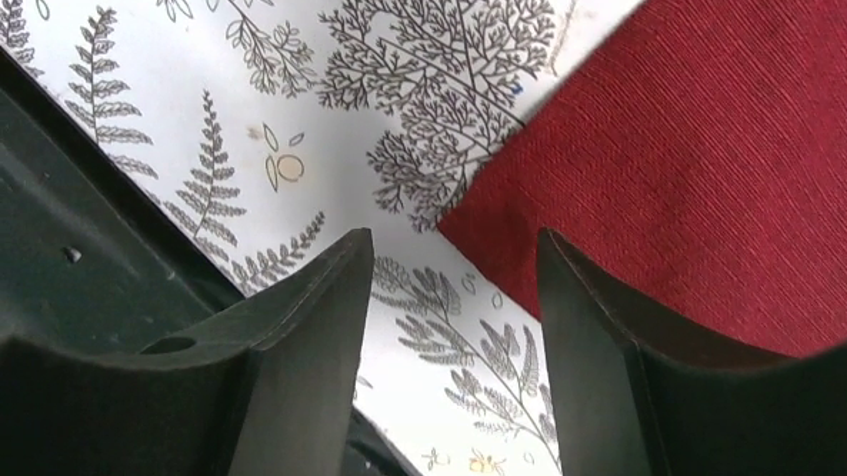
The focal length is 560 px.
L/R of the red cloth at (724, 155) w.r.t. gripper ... right
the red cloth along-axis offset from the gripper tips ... 0.7 inches
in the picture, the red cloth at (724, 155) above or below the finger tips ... above
